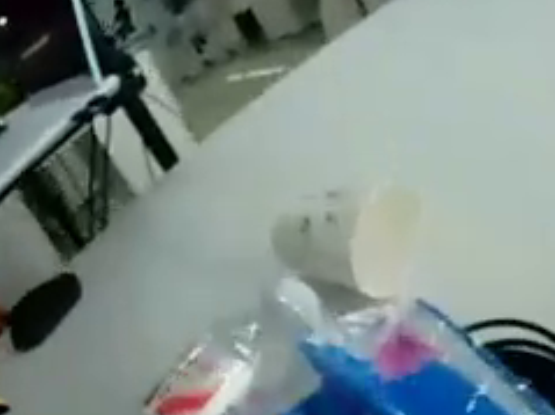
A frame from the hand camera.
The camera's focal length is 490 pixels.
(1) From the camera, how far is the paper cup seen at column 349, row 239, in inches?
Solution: 10.5 in
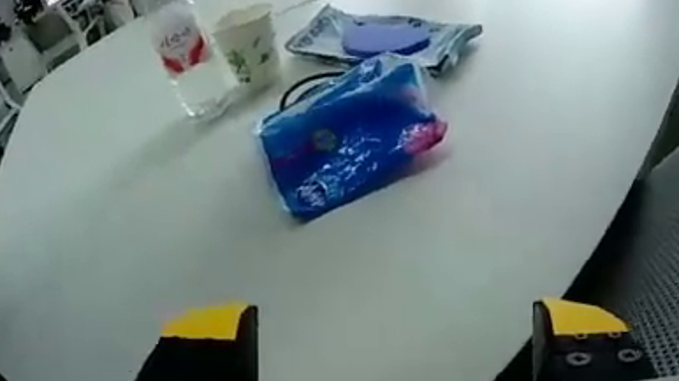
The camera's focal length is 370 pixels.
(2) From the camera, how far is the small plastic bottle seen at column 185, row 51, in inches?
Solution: 12.1 in
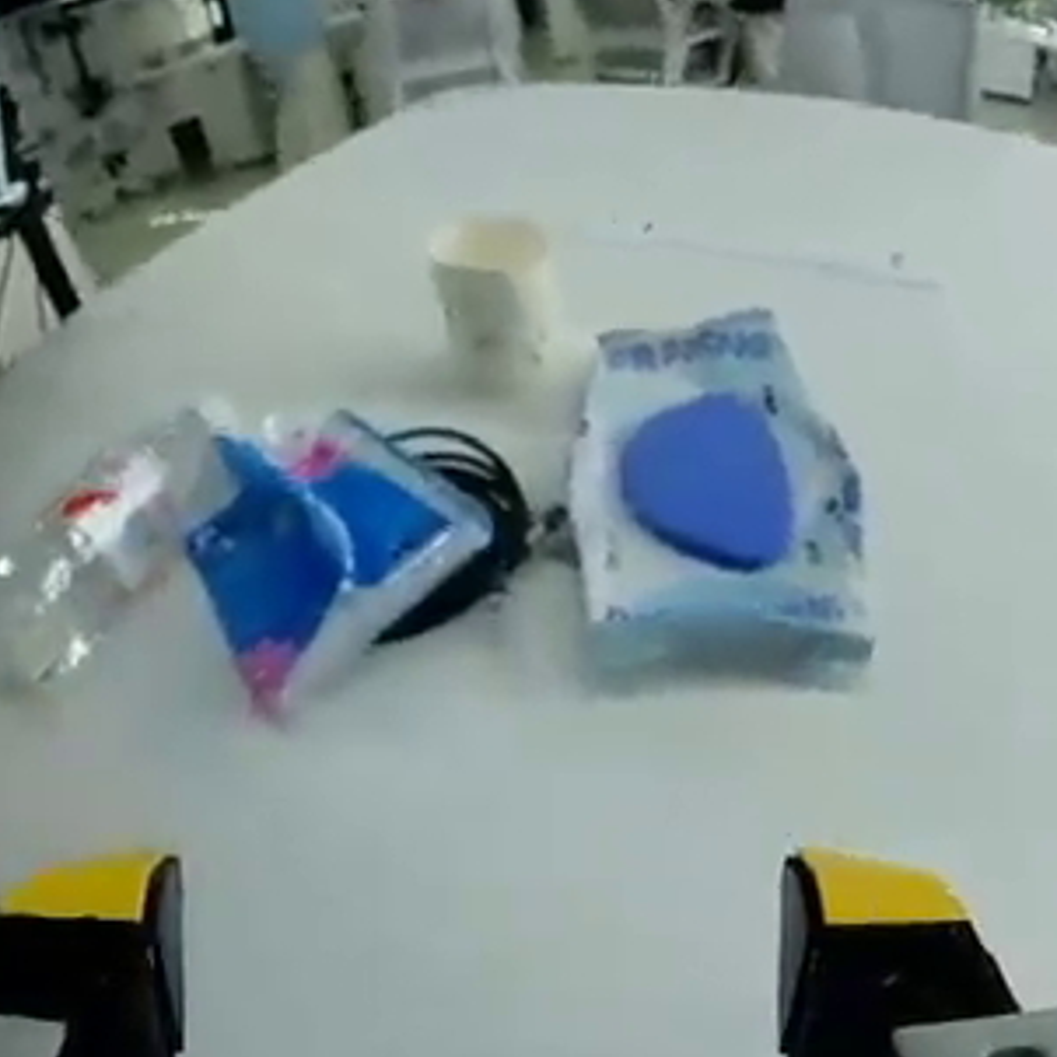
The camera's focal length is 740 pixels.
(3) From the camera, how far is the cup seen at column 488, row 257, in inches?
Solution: 14.9 in
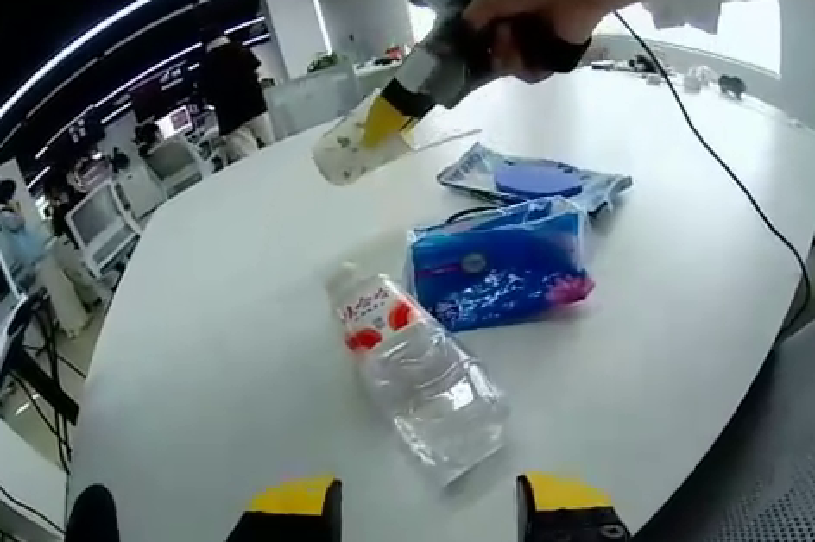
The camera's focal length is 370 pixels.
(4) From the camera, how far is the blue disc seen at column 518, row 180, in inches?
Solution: 15.6 in
